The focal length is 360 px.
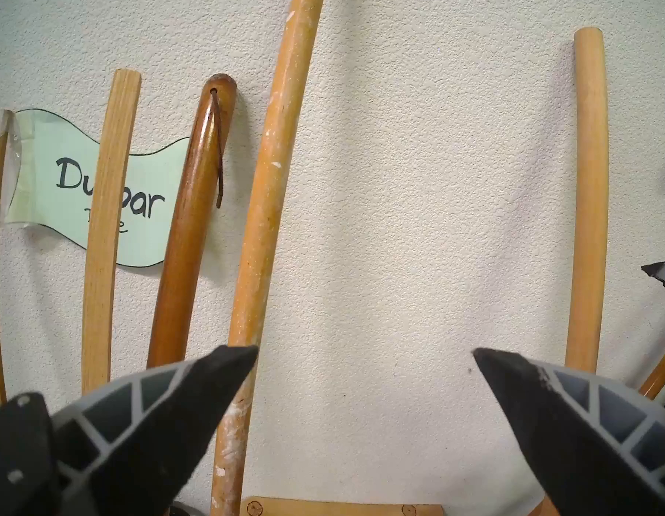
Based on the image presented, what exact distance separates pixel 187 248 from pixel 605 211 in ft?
1.27

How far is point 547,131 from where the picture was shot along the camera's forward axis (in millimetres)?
360

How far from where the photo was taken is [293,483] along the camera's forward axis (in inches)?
22.52

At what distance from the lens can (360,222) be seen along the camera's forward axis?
399mm

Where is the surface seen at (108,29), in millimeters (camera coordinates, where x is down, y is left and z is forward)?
(-224, 224, 320)

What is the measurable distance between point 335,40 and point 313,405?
0.45m

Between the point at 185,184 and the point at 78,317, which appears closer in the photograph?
the point at 185,184

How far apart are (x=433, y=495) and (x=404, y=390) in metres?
0.28

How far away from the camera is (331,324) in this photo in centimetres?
45.0

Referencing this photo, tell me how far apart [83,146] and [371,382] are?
1.472 feet

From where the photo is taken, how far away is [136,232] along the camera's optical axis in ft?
1.27

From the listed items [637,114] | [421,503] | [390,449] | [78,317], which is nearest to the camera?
[637,114]

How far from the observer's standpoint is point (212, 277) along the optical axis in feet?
1.39

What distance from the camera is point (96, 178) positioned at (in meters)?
0.25

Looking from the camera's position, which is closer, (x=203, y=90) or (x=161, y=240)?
(x=203, y=90)

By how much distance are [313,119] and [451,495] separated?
670mm

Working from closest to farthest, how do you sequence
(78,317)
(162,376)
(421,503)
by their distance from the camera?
(162,376) < (78,317) < (421,503)

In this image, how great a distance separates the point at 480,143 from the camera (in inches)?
14.40

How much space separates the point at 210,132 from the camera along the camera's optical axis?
0.31m

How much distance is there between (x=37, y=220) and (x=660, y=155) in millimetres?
753

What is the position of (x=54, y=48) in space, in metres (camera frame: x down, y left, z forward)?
(-0.215, 0.292, 0.324)

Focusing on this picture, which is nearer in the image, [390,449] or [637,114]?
[637,114]

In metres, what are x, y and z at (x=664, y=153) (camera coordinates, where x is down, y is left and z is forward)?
(-0.133, -0.415, 0.365)
